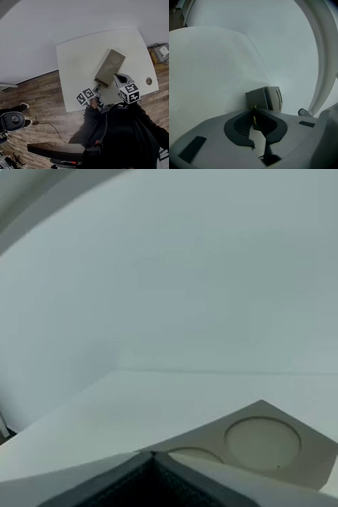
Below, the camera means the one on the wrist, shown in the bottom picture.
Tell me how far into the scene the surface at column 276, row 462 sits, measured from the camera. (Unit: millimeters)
around 162 mm
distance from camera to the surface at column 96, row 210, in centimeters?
around 53.5 cm
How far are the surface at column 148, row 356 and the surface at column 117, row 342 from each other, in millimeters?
around 117 mm
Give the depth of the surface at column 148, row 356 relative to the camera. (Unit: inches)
around 23.4 in
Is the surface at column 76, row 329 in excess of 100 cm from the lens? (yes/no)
no
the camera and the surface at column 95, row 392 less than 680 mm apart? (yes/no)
yes
